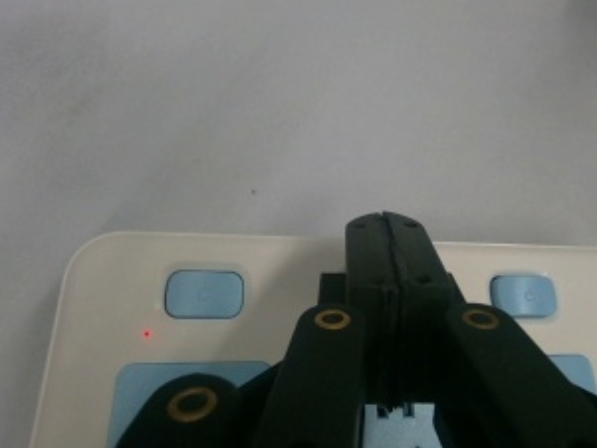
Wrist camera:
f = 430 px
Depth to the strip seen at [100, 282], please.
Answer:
The camera is 0.107 m from the strip seen at [100, 282].
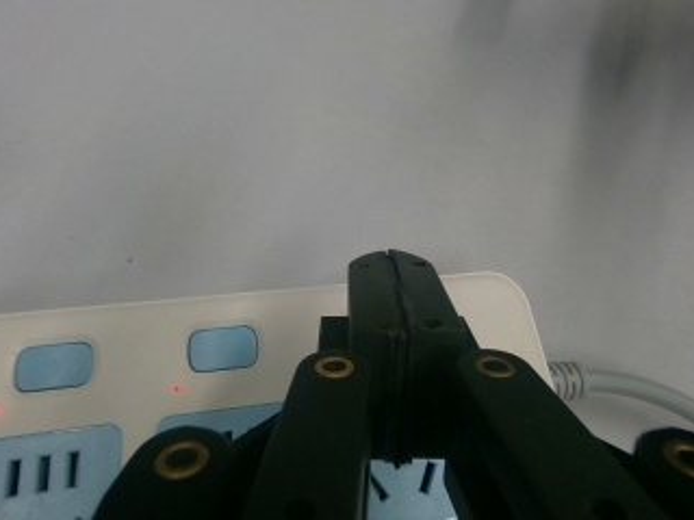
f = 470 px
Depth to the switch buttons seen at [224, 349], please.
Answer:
The camera is 0.127 m from the switch buttons seen at [224, 349].
